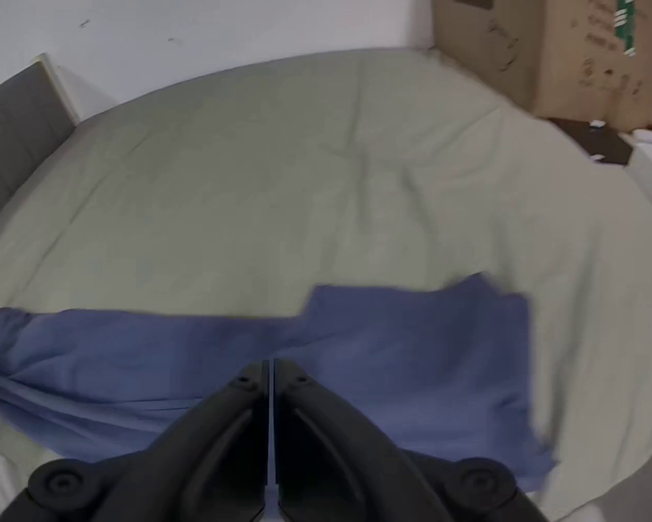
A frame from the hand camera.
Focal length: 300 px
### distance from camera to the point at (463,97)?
The point at (463,97) lies at roughly 54.0 centimetres from the camera.

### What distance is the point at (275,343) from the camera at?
From the viewpoint of this photo, the point at (275,343) is 24.0 centimetres away.

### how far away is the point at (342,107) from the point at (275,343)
The estimated distance from the point at (342,107) to the point at (275,343) is 46.9 centimetres.

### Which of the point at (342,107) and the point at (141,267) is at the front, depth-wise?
Of the point at (141,267) and the point at (342,107), the one nearer the lens is the point at (141,267).

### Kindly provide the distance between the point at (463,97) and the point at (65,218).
distance from the point at (463,97) to the point at (65,218) is roughly 85.5 centimetres

